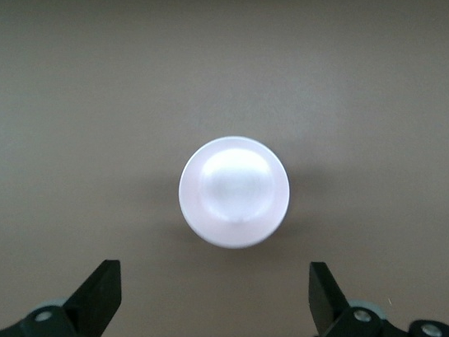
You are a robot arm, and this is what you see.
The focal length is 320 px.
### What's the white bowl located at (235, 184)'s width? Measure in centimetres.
12.2cm

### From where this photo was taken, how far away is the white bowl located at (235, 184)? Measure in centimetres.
38.7cm

